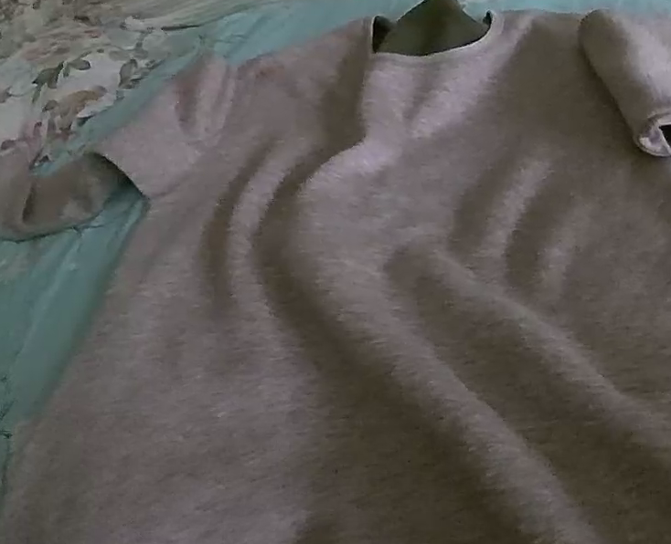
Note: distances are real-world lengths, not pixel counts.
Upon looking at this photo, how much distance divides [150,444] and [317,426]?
97 mm

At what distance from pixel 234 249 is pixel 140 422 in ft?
0.423

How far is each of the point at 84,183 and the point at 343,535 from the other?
471mm

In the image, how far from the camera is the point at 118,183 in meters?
0.532

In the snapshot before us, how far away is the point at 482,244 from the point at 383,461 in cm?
14.1

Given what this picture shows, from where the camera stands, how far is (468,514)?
200mm

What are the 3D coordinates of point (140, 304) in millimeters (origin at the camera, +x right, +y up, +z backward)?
(-131, -17, -365)

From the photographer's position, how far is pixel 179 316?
344 mm

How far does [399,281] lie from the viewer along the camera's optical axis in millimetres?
309

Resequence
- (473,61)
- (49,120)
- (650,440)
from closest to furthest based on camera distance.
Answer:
(650,440) → (473,61) → (49,120)

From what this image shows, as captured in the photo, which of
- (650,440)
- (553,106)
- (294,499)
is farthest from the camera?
(553,106)

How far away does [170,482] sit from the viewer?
0.264m

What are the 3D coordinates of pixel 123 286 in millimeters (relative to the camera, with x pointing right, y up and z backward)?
(-151, -4, -385)

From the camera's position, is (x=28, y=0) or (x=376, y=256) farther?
(x=28, y=0)

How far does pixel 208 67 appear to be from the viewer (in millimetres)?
548

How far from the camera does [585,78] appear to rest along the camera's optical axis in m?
0.388

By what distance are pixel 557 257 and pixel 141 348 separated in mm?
249

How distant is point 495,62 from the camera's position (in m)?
0.442

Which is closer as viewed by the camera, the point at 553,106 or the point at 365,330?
the point at 365,330

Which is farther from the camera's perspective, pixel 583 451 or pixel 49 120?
pixel 49 120

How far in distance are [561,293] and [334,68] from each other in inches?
13.70

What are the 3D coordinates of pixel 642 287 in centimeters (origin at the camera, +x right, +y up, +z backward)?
(14.8, -0.2, -24.8)

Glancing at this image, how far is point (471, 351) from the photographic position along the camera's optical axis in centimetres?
26.3
